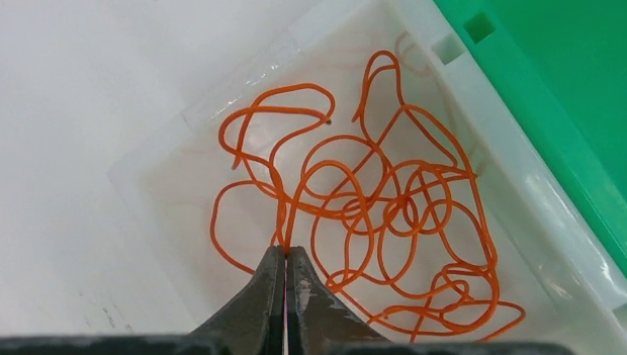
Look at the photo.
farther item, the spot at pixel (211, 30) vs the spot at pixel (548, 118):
spot at pixel (211, 30)
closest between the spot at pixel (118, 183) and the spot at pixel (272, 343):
spot at pixel (272, 343)
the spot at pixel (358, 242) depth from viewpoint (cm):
20.8
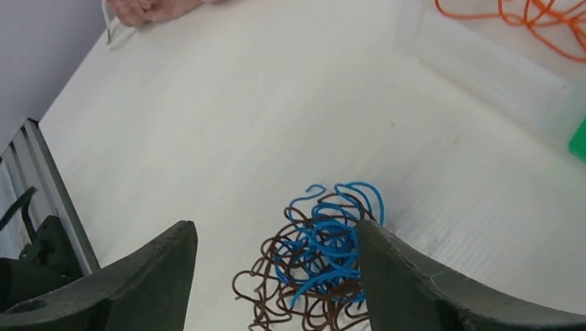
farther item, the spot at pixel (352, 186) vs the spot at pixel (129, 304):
spot at pixel (352, 186)
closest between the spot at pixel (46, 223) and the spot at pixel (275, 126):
spot at pixel (275, 126)
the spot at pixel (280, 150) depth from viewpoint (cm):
32.7
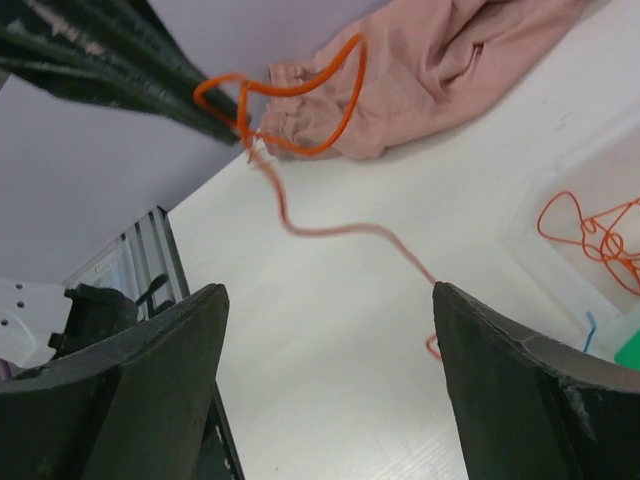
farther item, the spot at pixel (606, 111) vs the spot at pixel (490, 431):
spot at pixel (606, 111)
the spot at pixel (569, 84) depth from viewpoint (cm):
44.9
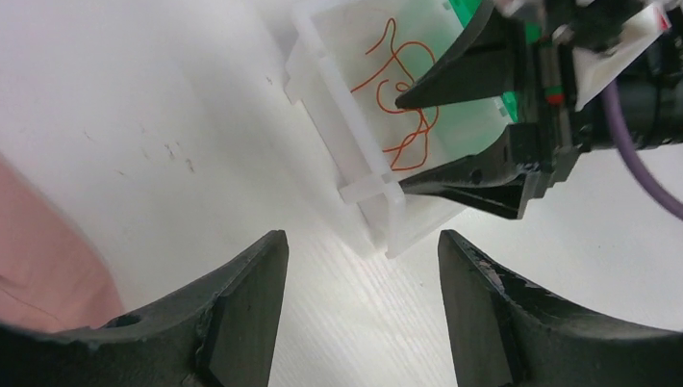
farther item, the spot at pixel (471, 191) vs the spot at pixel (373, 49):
spot at pixel (373, 49)
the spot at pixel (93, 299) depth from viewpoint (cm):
25.7
